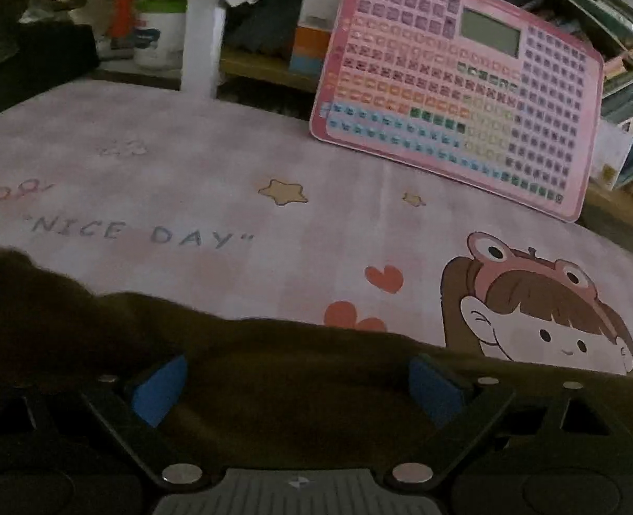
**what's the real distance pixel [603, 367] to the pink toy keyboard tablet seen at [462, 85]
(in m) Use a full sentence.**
The segment joining pixel [603, 367] and the pink toy keyboard tablet seen at [462, 85] has a length of 0.281 m.

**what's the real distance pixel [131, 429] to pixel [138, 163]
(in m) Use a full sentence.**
The segment joining pixel [131, 429] and pixel [138, 163] has a length of 0.253 m.

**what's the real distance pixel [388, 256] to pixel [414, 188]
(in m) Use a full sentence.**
The segment joining pixel [388, 256] and pixel [414, 188] has a length of 0.108 m.

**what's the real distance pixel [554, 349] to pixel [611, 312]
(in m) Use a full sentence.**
The segment joining pixel [554, 349] and pixel [611, 312] has a length of 0.112 m.

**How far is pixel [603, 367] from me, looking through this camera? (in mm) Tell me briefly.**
The distance between the lens and pixel [603, 367] is 211 mm.

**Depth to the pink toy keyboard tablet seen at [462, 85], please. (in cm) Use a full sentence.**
The depth of the pink toy keyboard tablet seen at [462, 85] is 34.1 cm.

